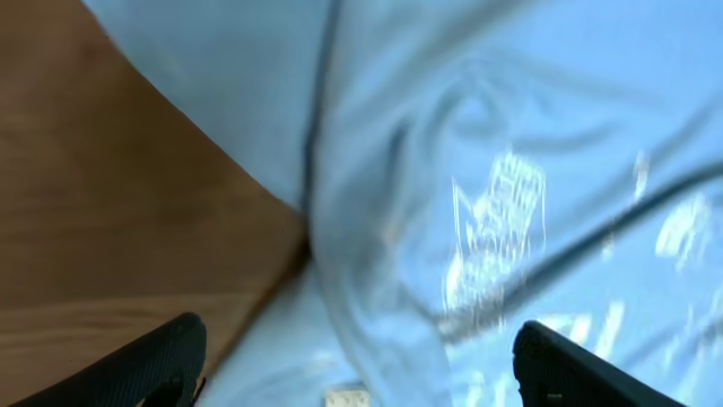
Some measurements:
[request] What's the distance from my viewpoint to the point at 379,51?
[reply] 0.160 meters
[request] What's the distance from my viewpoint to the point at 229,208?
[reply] 0.177 meters
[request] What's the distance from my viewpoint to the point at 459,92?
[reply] 0.173 meters
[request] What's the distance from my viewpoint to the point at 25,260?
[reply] 0.170 meters
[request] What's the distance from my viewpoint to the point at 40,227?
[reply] 0.166 meters
